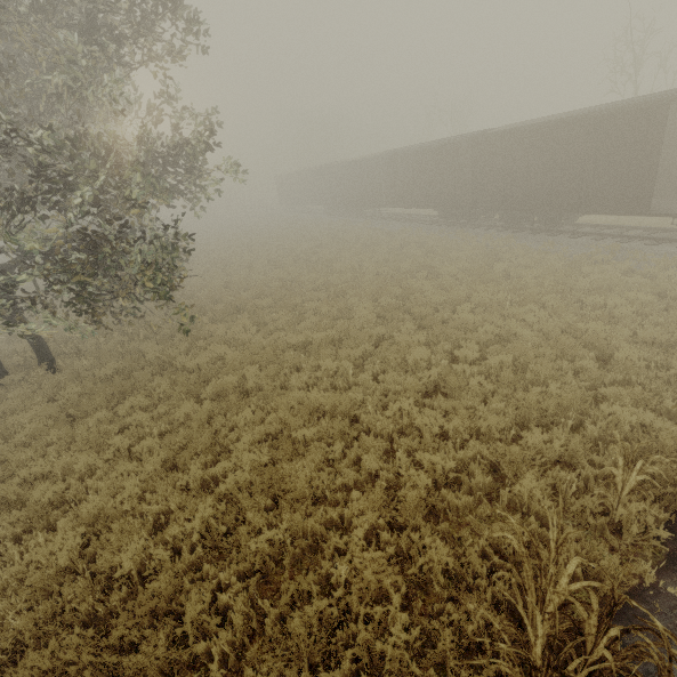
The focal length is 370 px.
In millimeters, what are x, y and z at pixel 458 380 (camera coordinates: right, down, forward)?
(2675, 938, 8048)

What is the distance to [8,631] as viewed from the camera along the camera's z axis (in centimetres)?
471

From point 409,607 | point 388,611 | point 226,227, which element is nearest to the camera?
point 388,611

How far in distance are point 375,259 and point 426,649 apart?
17.8 meters

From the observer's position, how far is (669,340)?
8237 millimetres

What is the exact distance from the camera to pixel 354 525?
17.1ft

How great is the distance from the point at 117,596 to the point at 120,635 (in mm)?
700

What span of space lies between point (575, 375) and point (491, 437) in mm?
3054

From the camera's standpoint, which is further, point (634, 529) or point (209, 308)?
point (209, 308)

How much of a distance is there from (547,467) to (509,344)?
3837 mm

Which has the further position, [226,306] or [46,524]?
[226,306]

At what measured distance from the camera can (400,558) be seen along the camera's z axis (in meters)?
4.63

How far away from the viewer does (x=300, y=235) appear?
30.0 m

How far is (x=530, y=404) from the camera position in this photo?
6.64 meters

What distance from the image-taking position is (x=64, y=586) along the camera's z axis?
4.88 metres

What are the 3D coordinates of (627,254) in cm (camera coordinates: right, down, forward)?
(1030, -302, 1274)

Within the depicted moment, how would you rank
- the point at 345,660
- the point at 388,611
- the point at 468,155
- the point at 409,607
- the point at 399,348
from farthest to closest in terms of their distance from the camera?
the point at 468,155 > the point at 399,348 > the point at 409,607 > the point at 388,611 > the point at 345,660

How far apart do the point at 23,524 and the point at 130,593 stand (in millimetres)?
2885

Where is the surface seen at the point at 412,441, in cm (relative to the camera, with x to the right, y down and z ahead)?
(138, 190, 672)

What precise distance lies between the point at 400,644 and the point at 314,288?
1419 cm

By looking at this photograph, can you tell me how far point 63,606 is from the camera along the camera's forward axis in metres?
4.90

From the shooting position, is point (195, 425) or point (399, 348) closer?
point (195, 425)

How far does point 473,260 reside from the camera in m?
16.5
